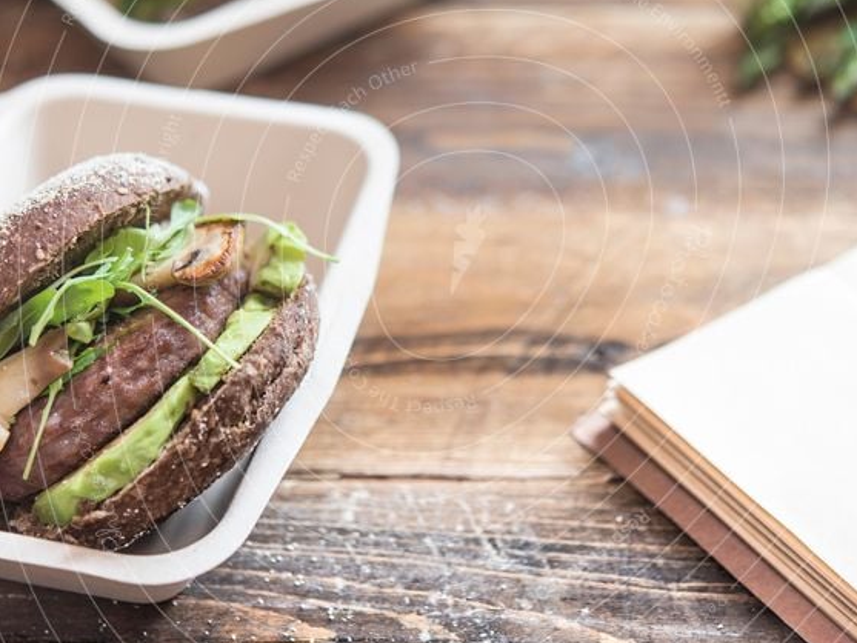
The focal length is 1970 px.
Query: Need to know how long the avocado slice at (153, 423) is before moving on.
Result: About 8cm.
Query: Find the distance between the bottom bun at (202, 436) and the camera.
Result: Approximately 52cm.
